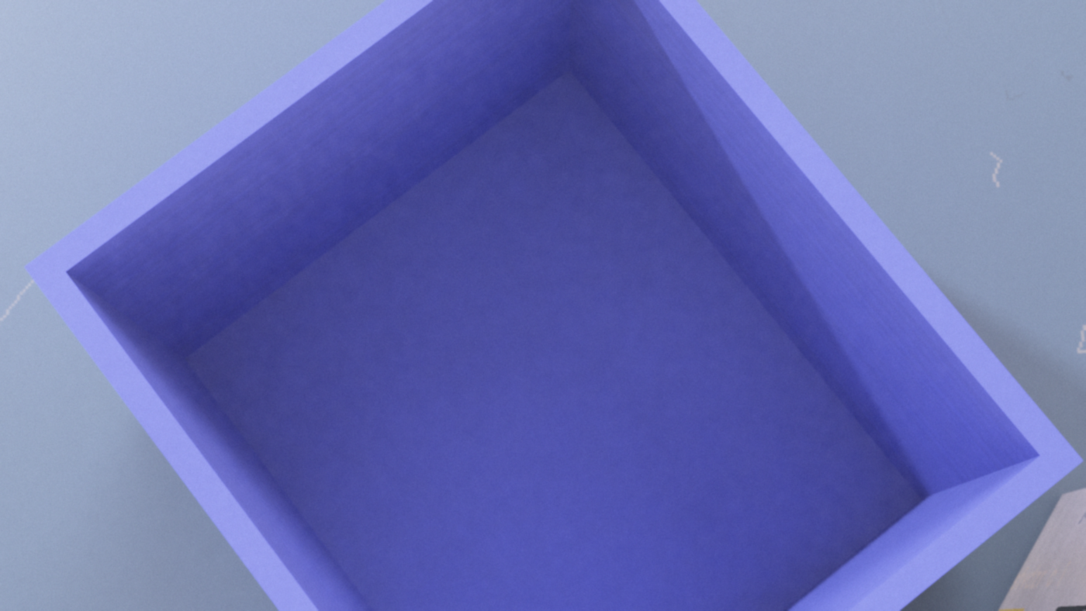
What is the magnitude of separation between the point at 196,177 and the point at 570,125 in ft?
0.335

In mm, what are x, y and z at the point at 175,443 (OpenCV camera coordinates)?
(-51, 19, 244)

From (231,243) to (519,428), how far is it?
2.70 inches

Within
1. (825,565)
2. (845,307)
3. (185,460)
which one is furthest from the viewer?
(825,565)

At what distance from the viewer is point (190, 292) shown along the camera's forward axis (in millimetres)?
296

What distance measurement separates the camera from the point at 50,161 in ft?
1.112

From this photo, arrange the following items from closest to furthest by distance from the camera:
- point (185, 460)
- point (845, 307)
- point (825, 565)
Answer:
point (185, 460), point (845, 307), point (825, 565)

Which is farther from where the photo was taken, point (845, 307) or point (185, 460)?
point (845, 307)

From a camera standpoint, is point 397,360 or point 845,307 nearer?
point 845,307

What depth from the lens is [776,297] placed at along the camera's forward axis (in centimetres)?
31.6

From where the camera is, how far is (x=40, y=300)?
1.095 ft

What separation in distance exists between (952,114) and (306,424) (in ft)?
0.453

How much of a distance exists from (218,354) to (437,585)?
0.197ft

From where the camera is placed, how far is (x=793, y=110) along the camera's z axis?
34.0 centimetres

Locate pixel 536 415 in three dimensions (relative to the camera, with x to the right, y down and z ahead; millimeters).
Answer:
(-1, 21, 326)

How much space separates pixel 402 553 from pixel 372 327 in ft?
0.140

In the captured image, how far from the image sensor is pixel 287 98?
0.253 meters

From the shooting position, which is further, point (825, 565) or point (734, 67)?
point (825, 565)

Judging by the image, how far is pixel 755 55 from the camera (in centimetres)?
34.2

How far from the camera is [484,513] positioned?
32.3 centimetres

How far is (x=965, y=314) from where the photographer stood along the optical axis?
1.089ft

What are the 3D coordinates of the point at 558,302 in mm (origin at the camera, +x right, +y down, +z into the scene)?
(3, -1, 330)

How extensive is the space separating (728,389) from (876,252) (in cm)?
8.3
